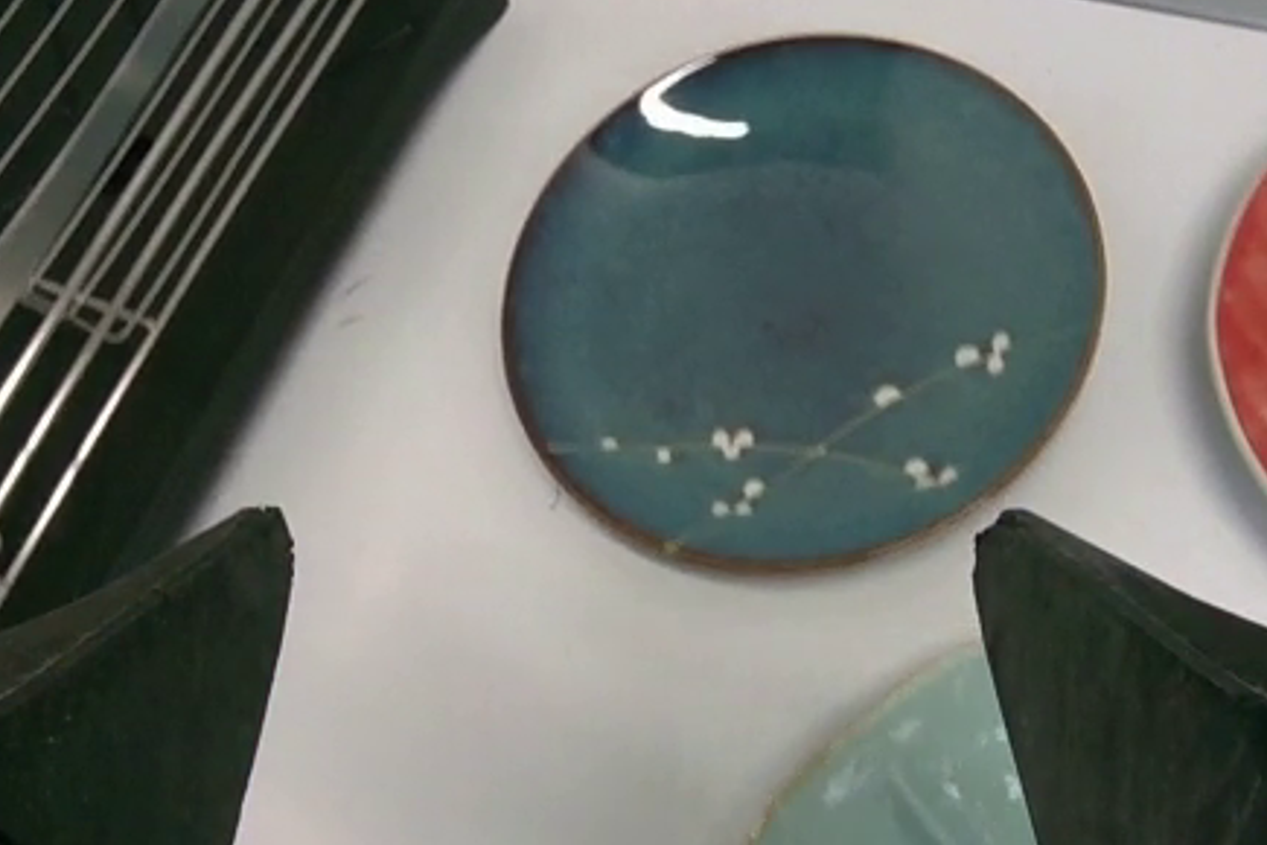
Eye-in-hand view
Query: If I'm looking through this camera, how far away is the dark teal plate? Use millimetres. Roughly is fine.
Result: 421 mm
Query: Can you tell whether the dark teal plate is broader than 90 mm? (yes/no)
Result: yes
